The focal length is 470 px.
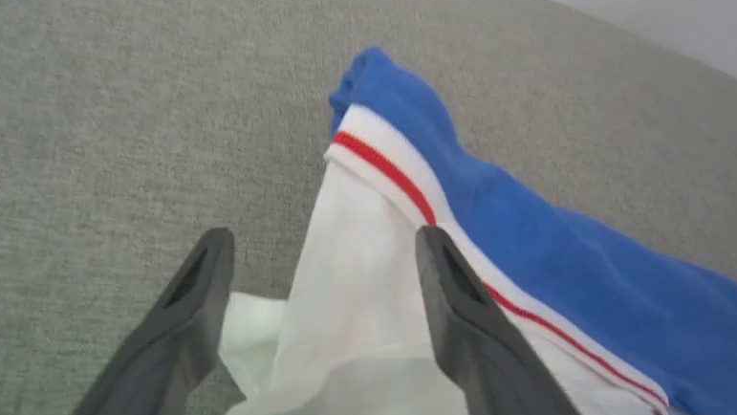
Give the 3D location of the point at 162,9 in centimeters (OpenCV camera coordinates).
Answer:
(-9.3, -9.0, 20.2)

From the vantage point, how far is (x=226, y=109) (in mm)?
187

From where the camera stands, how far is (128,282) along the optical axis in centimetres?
14.3

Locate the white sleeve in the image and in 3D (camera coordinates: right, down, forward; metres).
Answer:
[345,338], at (-0.007, 0.036, 0.133)

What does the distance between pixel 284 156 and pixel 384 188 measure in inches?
2.40

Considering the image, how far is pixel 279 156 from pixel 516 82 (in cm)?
16.8

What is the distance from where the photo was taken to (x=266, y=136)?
0.189m

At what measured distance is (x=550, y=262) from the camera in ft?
0.652

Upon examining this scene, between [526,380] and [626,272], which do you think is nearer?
[526,380]

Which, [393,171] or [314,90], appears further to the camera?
[314,90]

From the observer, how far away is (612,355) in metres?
0.196

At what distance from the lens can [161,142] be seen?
168mm

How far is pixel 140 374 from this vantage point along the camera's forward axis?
0.067 meters

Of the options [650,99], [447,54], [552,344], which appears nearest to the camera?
[552,344]

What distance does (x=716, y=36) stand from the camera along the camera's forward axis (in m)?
0.662

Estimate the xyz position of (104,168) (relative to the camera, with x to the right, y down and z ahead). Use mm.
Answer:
(-90, -13, 155)

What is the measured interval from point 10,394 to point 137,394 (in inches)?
3.49

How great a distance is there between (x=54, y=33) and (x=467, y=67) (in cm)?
20.7
